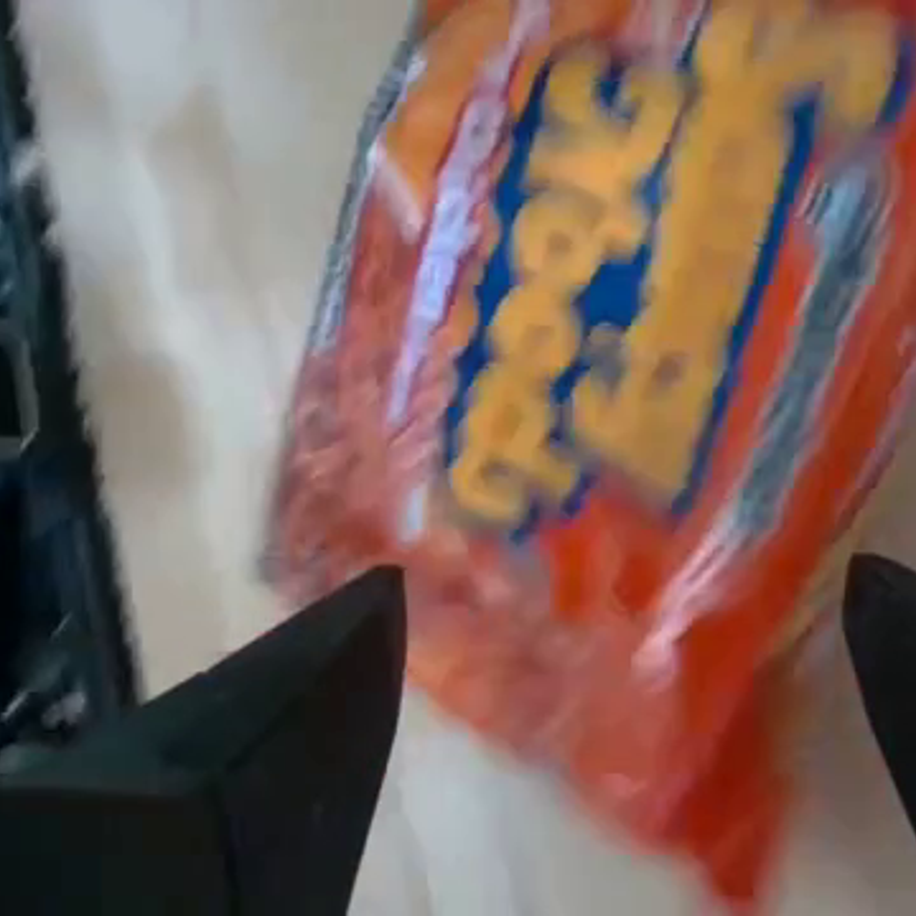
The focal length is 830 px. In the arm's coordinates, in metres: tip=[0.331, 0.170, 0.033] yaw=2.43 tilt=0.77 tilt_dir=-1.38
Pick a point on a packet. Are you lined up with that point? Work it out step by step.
Packet: at (678, 382)
Where the gripper would land, going straight down: (650, 592)
Offset right in the image ≈ 0.005 m
Offset up in the image ≈ 0.028 m
Image right, in the arm's axes = (cos(yaw), sin(yaw)) = (cos(2.43), sin(2.43)) = (-0.757, 0.653)
Image up, in the arm's axes = (-sin(yaw), cos(yaw)) = (-0.653, -0.757)
Move = offset right · image right + offset up · image up = 0.005 · (-0.757, 0.653) + 0.028 · (-0.653, -0.757) = (-0.022, -0.018) m
New position = tip + move = (0.331, 0.170) + (-0.022, -0.018) = (0.309, 0.152) m
Distance to move = √((-0.022)² + (-0.018)²) = 0.028 m
Lined up (within 0.02 m)? 0.028 ≥ 0.02, so no
